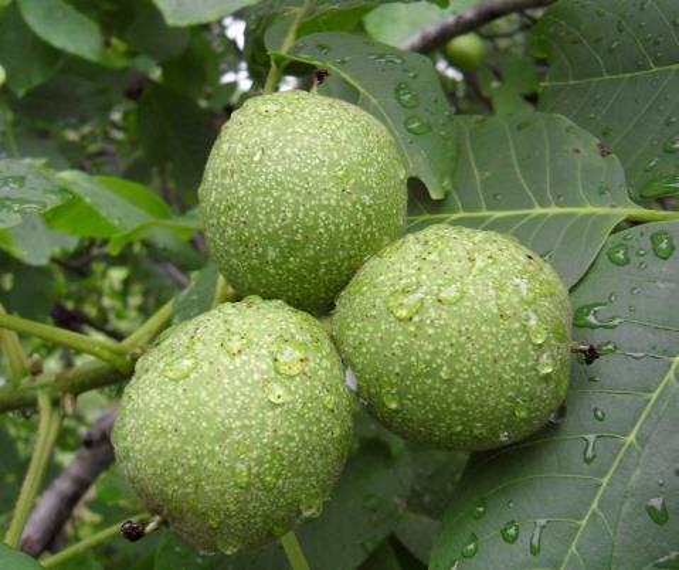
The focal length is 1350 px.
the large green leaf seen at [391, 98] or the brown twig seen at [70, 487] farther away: brown twig
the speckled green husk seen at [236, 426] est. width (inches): 2
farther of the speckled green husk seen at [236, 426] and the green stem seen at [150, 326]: green stem
